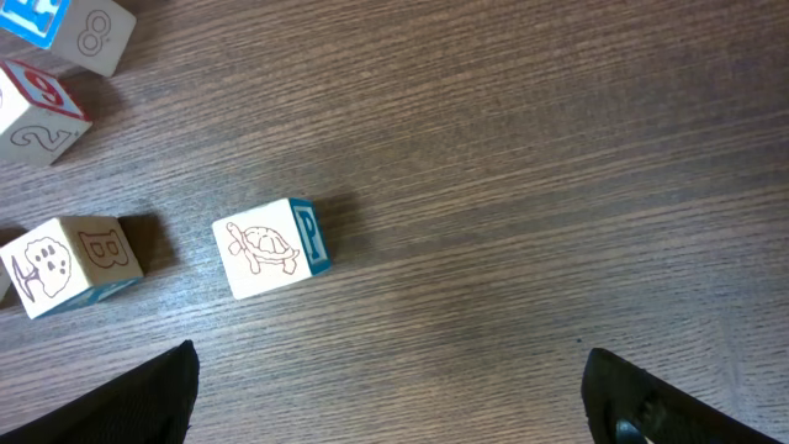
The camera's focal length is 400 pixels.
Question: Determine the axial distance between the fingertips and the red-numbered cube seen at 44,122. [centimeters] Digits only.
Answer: 9.2

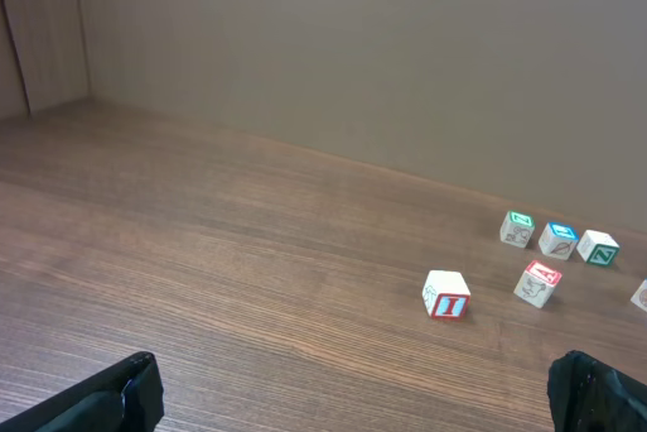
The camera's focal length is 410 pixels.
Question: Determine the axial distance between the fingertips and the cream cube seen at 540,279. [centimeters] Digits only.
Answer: 26.0

